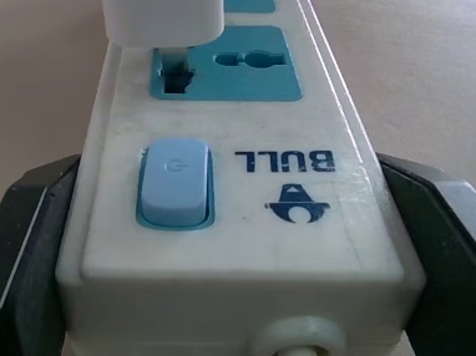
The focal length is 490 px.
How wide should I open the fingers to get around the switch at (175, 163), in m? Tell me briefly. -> Edge to edge, the switch at (175, 163) spans 0.011 m.
